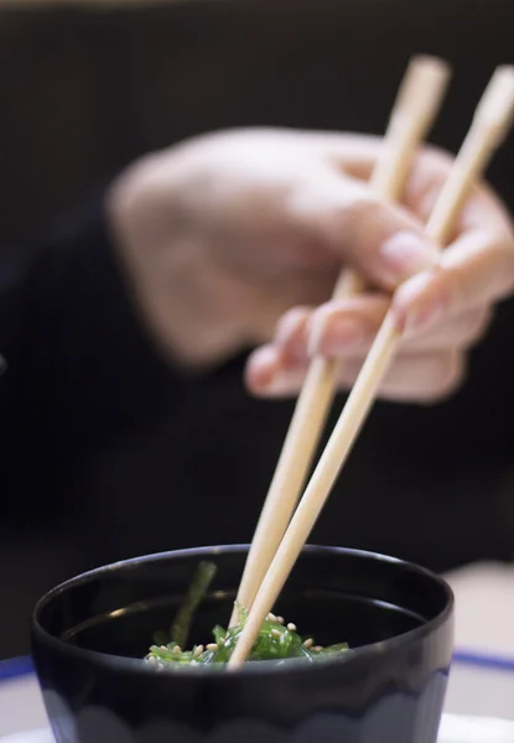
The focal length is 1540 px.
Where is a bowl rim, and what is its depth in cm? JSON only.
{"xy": [258, 666], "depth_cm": 39.1}
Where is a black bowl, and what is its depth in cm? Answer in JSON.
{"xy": [259, 691], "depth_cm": 38.0}
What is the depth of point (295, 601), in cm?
45.1
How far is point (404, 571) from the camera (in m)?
0.433
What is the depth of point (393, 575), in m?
0.436
